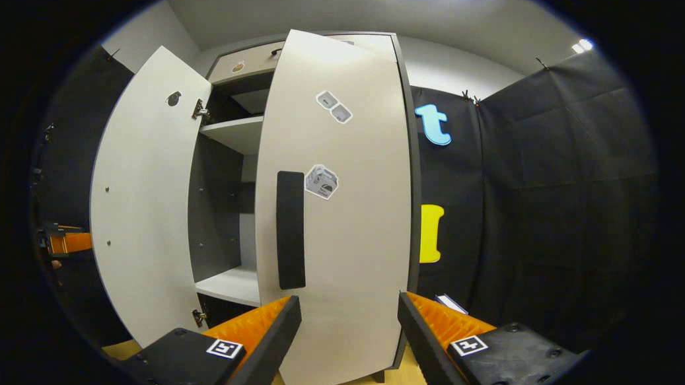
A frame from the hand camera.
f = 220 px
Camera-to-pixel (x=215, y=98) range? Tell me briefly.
It's roughly 467 millimetres from the lens.

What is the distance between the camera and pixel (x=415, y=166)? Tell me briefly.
The depth is 368 millimetres.

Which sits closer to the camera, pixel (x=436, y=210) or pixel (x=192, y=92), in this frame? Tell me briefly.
Pixel (x=192, y=92) is closer to the camera.

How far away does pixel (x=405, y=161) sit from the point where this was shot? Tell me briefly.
That's 368 millimetres.

